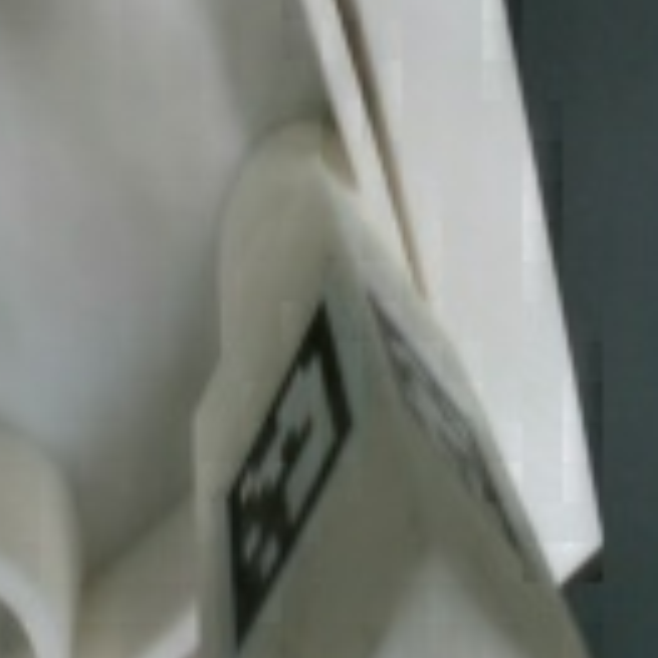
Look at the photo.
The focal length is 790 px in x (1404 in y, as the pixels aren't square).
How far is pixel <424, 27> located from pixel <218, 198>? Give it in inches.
Around 1.9 in
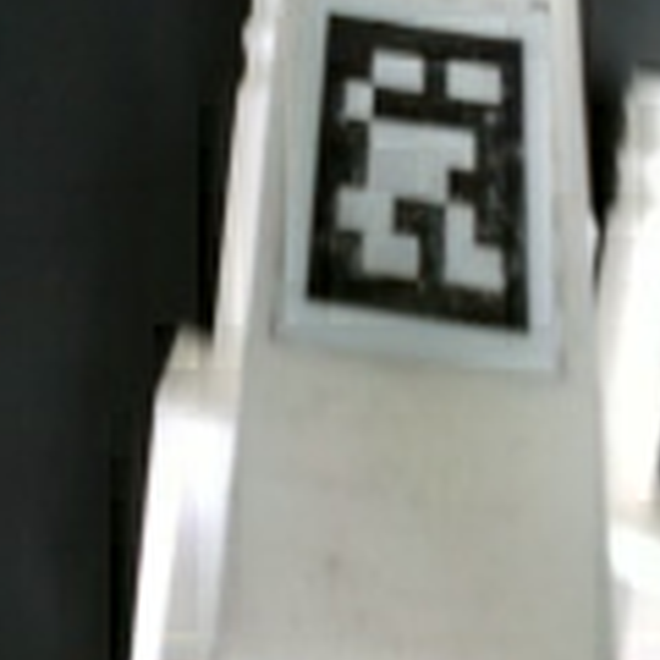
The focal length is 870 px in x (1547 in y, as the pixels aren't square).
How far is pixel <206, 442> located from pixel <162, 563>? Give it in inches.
Around 0.6 in
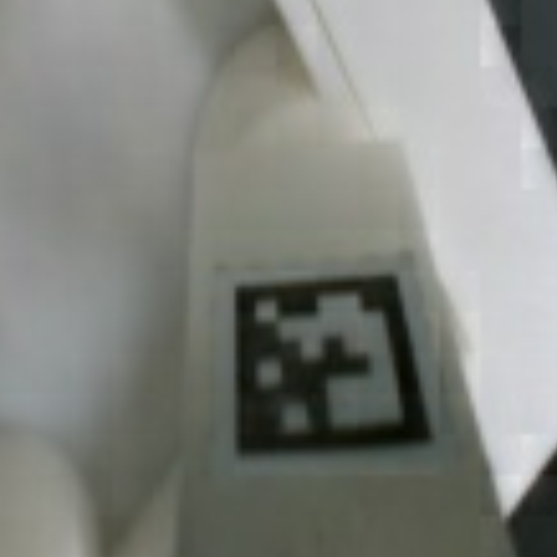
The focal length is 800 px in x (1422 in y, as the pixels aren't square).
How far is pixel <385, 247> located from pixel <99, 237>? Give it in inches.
Around 2.9 in
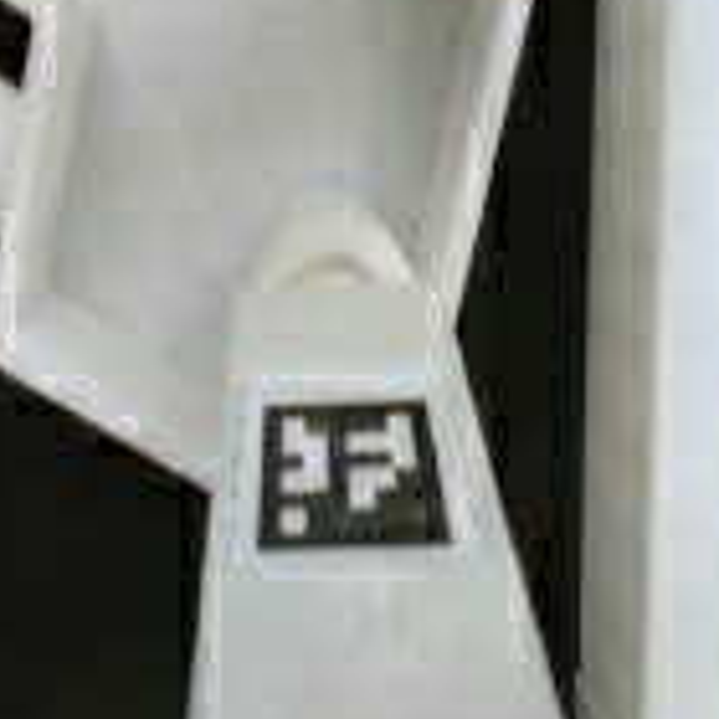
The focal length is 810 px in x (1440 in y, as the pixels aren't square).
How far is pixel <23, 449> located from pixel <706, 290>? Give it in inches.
Around 5.0 in
